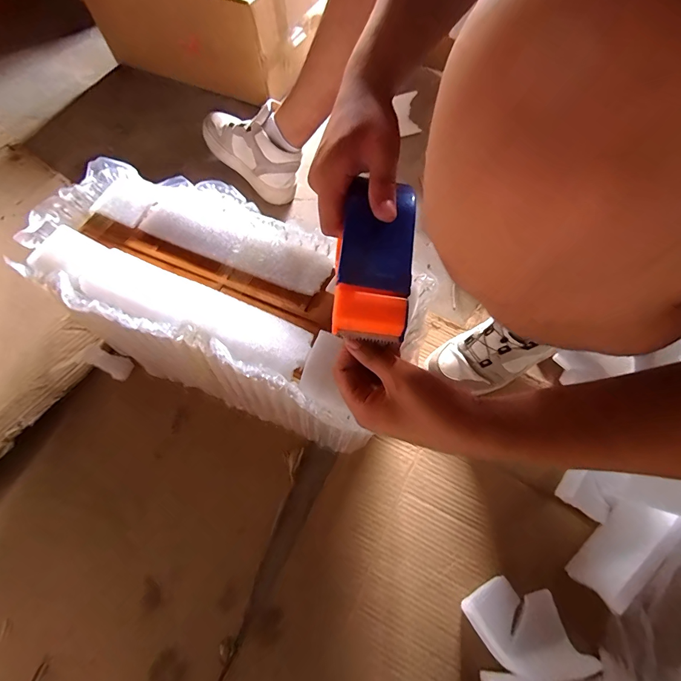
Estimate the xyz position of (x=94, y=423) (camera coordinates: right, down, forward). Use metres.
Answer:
(-0.397, 0.133, 0.589)

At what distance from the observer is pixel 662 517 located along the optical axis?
47.2cm

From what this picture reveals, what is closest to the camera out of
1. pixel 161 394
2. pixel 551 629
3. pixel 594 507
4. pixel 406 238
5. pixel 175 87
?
pixel 406 238

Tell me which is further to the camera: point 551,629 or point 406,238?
point 551,629

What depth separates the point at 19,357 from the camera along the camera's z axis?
0.579m

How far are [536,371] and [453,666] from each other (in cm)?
44.5

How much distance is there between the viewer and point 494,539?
0.524m

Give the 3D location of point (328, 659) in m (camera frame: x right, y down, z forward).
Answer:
(-0.016, 0.418, 0.477)

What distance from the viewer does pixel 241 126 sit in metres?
0.732

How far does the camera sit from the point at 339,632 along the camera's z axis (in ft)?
1.602

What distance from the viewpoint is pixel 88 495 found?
0.560 meters

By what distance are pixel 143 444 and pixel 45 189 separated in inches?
25.57

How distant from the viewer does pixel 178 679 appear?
0.453 metres

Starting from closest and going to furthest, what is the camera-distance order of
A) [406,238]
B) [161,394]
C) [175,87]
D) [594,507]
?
[406,238] < [594,507] < [161,394] < [175,87]

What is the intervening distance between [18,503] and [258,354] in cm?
45.5

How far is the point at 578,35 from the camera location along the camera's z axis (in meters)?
0.110

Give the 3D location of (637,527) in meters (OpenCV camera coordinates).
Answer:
(0.395, 0.248, 0.485)

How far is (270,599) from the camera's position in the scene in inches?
19.72

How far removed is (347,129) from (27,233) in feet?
1.534

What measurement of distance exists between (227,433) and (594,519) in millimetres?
585

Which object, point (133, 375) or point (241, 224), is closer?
point (241, 224)

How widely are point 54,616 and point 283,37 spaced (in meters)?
1.183

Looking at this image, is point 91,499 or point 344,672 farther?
point 91,499
